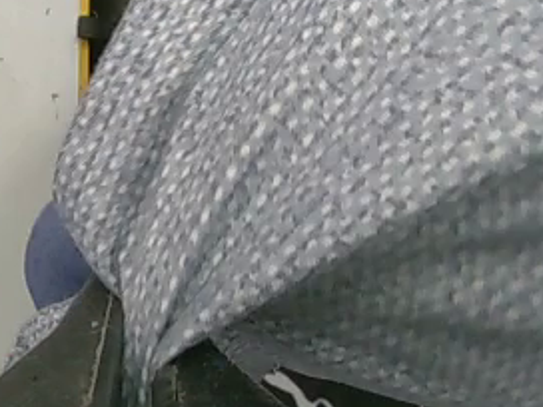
Give an estimate of the distance between point 528,96 and point 160,198. Give it in cm.
Answer:
4.8 cm
At which pixel can you see the cloth, and how far away, in cm? It may not be in the frame, in which case answer 'NOT_FOUND'.
Answer:
484,54, 9.3 cm
Verify: point 508,366 has smaller depth from the camera than point 354,96.
Answer:
no
